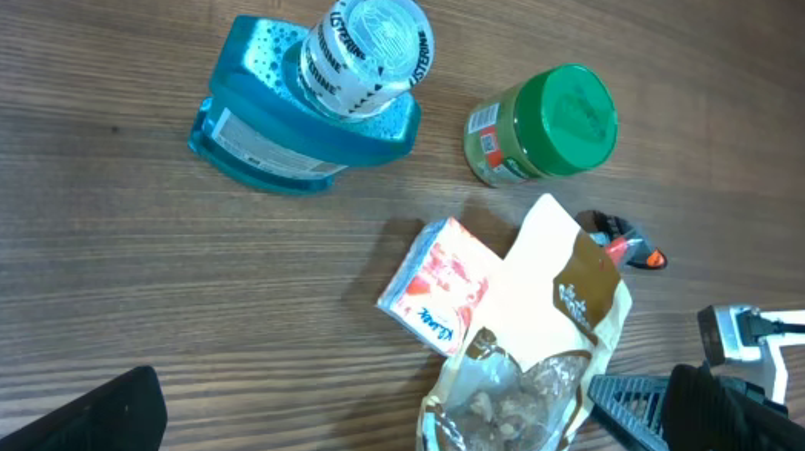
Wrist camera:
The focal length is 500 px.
<question>Would the green-lidded jar at pixel (x=543, y=131) need a longer hook than the blue bottle at pixel (x=311, y=111) to pull it in to the camera?</question>
<answer>yes</answer>
<question>A cursor meant for the blue bottle at pixel (x=311, y=111) was placed on the green-lidded jar at pixel (x=543, y=131) by mistake. Which direction, as seen in this photo, corrects it: right or left?</question>
<answer>left</answer>
<question>If the blue bottle at pixel (x=311, y=111) stays put and the green-lidded jar at pixel (x=543, y=131) is nudged so they separate, which way is the green-lidded jar at pixel (x=543, y=131) nudged, right or left, as the camera sees it?</question>
<answer>right</answer>
<question>Suppose we store range-from-camera for the blue bottle at pixel (x=311, y=111) and the green-lidded jar at pixel (x=543, y=131). Which gets the maximum of the two ranges, the blue bottle at pixel (x=311, y=111) or the green-lidded jar at pixel (x=543, y=131)?</question>
<answer>the green-lidded jar</answer>
